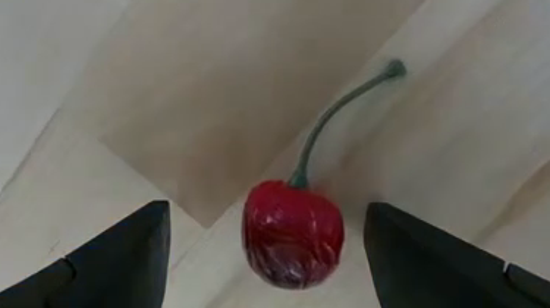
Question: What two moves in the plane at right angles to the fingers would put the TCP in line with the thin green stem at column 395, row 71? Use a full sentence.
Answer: Move the gripper 0.02 m to the right and 0.04 m up.

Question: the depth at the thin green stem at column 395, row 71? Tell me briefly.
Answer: Close to 0.10 m.

